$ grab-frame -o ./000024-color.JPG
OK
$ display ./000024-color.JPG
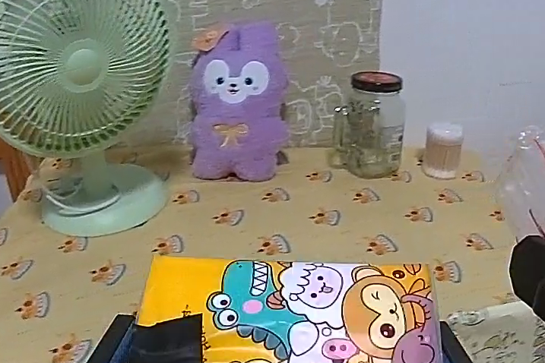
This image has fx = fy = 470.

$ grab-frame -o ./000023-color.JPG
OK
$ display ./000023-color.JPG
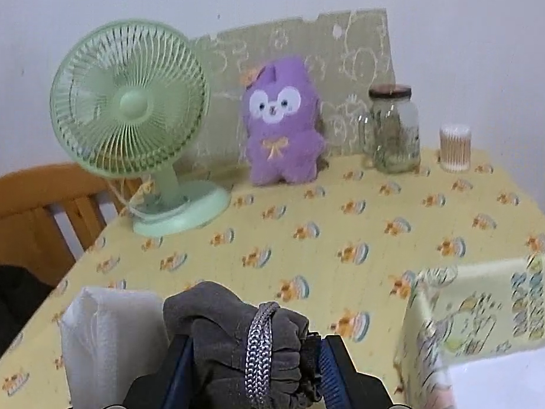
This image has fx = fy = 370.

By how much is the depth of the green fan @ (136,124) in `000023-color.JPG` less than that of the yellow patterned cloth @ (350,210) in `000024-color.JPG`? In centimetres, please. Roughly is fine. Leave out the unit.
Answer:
16
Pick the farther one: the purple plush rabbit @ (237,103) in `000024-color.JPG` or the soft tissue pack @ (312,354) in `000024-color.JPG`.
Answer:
purple plush rabbit
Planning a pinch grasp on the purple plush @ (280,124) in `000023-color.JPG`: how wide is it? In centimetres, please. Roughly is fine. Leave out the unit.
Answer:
13
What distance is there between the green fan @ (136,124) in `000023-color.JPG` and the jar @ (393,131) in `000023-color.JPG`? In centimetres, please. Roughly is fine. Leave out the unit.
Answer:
39
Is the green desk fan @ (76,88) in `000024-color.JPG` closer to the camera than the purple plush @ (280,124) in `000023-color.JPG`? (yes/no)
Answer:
yes
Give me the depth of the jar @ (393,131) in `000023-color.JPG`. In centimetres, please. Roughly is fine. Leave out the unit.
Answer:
53
